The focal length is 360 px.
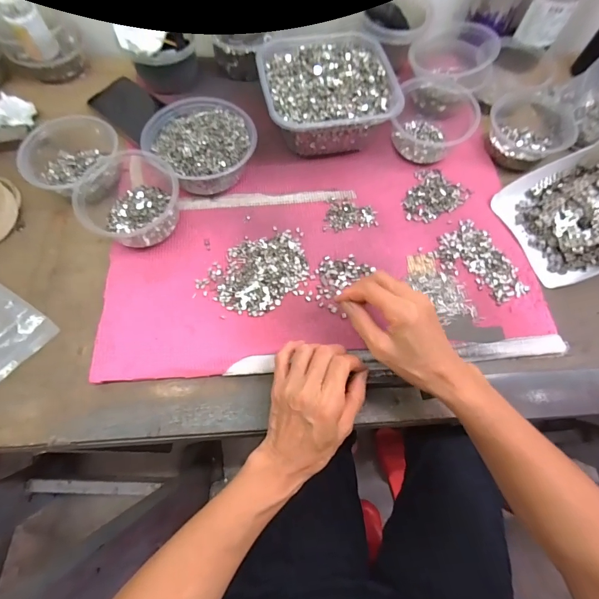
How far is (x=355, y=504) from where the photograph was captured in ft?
1.836

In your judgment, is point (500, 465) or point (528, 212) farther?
point (528, 212)

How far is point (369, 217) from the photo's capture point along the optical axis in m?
0.471

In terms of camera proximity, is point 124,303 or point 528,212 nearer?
point 124,303

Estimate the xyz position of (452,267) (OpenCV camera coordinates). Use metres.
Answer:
(0.191, -0.040, 0.446)

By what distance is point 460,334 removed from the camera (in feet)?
1.363

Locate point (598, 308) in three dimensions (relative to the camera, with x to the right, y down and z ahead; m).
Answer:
(0.364, 0.011, 0.437)

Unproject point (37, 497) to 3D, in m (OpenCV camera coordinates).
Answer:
(-0.609, 0.461, 0.833)

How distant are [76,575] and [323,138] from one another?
26.40 inches

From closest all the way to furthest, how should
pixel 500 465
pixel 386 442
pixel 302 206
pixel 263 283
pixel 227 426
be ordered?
pixel 500 465 → pixel 227 426 → pixel 263 283 → pixel 302 206 → pixel 386 442

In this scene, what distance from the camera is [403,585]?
1.455ft

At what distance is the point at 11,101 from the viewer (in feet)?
1.671

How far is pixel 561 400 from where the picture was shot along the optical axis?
0.395 meters

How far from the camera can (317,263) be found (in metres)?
0.443

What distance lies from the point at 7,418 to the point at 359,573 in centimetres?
48.5

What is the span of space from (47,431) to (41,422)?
0.013 m

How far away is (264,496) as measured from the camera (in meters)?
0.315

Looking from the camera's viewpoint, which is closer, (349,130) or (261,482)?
(261,482)

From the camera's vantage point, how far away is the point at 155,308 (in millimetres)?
413

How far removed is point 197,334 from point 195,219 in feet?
0.513

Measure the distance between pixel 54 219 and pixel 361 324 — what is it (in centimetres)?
42.3

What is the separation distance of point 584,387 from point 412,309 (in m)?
0.259

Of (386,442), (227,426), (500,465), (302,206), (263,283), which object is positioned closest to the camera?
(500,465)
